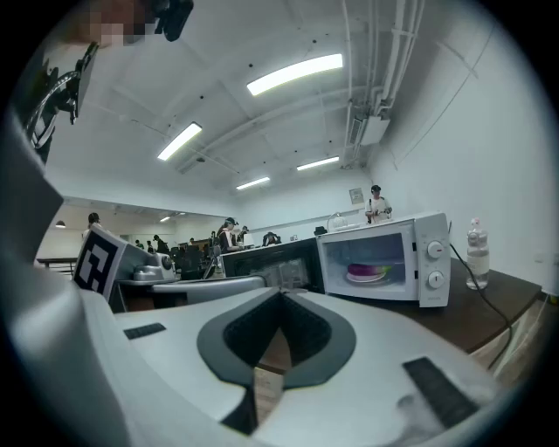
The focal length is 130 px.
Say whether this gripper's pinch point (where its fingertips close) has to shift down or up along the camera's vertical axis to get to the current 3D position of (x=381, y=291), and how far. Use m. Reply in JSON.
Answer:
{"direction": "down", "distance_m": 0.167}

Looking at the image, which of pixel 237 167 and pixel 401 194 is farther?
pixel 237 167

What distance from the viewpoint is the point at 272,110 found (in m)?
2.184

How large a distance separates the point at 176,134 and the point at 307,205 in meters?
4.233

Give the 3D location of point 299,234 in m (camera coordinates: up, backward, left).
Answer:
(-0.476, -4.505, -0.629)

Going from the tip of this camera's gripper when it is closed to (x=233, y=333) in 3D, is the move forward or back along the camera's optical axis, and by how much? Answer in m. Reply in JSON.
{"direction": "back", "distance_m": 0.055}

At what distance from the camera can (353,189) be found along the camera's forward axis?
4091mm

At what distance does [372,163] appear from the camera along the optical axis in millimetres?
3460

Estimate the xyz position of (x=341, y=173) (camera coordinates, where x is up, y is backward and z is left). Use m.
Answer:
(1.660, -4.229, -2.133)

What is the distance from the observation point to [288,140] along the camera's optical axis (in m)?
3.142

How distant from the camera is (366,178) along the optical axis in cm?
395.1

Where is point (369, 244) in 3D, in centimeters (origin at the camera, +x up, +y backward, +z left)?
(-11.7, -58.4, -44.1)

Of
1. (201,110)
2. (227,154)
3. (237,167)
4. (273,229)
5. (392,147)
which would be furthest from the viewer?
(273,229)

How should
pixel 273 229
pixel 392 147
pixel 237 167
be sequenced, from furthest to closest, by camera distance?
pixel 273 229 > pixel 237 167 > pixel 392 147

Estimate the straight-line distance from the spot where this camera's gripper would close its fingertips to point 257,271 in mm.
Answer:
293

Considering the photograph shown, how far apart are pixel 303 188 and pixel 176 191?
4.097m

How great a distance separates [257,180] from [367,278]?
433.5 centimetres

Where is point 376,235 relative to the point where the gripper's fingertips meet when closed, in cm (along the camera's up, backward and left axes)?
(1.0, -23.1, -29.0)

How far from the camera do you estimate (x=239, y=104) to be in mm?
1973

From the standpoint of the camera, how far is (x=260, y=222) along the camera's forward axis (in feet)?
16.152

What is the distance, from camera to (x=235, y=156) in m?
3.435

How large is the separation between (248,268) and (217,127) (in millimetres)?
3273

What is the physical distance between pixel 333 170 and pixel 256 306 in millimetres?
4991

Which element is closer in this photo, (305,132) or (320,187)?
(305,132)

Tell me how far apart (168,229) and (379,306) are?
18.367 feet

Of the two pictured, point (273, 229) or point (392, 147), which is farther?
point (273, 229)

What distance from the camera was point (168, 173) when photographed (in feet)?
9.812
